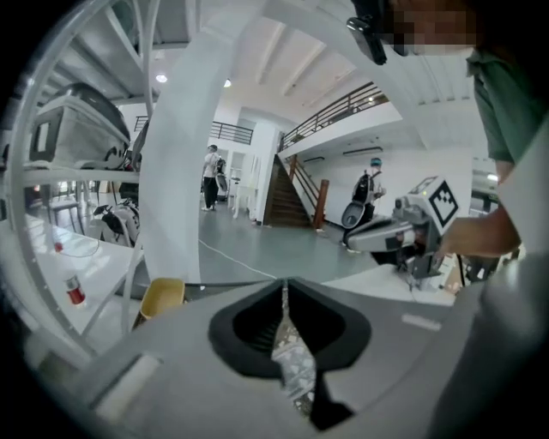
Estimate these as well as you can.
### What's the distance from my viewpoint to pixel (386,209)? Use feet. A rough figure will do.
9 feet.

### Less than 0.5 feet between the lens and pixel (192,111)? Yes or no?
No.

### What's the range from the camera to pixel (245,210)? Use feet. A rough figure will do.
12 feet.

### What's the camera's distance to pixel (214,225)? Use feet. A rough figure will do.
7 feet.

